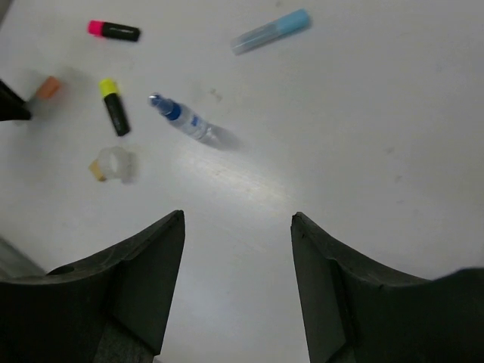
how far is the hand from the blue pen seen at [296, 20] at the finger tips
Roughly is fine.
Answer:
The straight-line distance between the gripper tips and the blue pen seen at [296, 20] is 37 cm.
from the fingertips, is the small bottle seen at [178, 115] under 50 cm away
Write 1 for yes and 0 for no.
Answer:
1
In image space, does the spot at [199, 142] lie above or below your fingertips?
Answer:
The spot at [199, 142] appears above the fingertips in the photo.
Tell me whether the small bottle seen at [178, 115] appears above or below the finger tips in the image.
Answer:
The small bottle seen at [178, 115] appears above the finger tips in the image.
